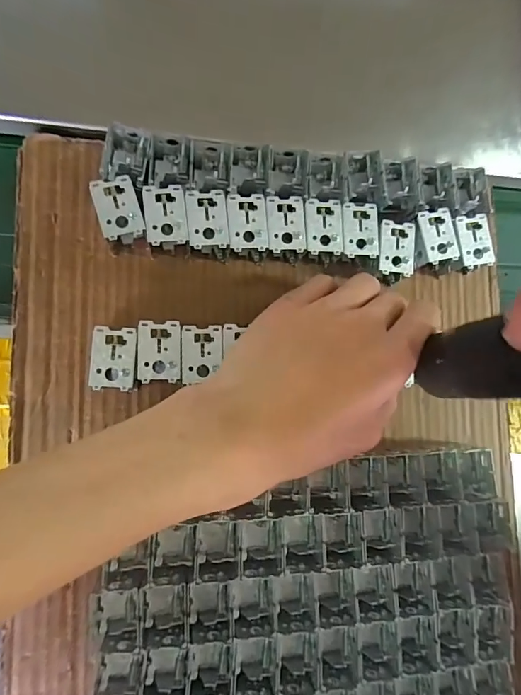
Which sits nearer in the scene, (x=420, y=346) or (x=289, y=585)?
(x=420, y=346)

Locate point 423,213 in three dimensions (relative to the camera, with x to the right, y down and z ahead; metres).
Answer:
(0.100, -0.082, 0.258)

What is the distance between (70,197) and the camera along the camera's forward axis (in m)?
0.251

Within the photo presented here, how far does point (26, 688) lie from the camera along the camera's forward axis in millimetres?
224

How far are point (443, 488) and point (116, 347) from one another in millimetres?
210

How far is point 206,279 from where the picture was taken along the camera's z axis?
0.262 meters

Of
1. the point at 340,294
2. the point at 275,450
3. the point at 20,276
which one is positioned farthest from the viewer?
the point at 20,276

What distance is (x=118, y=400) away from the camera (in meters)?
0.246

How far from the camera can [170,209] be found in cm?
23.2

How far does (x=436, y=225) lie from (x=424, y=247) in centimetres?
1.6

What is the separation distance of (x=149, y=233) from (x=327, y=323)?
10.9 cm

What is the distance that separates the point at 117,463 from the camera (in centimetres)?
17.3

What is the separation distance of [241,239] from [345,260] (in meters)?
0.075

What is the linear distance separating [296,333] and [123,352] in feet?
0.300

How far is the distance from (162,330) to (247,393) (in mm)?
65

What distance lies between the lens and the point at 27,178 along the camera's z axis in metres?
0.246

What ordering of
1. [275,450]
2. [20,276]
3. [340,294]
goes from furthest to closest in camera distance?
[20,276]
[340,294]
[275,450]

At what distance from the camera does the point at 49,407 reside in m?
0.238

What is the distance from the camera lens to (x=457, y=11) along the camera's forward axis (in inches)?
12.68

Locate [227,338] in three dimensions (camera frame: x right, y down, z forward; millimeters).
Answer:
(-18, -5, 232)

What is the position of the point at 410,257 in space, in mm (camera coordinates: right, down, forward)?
(91, -54, 254)

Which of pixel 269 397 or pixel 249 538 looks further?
pixel 249 538

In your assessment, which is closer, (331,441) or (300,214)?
(331,441)
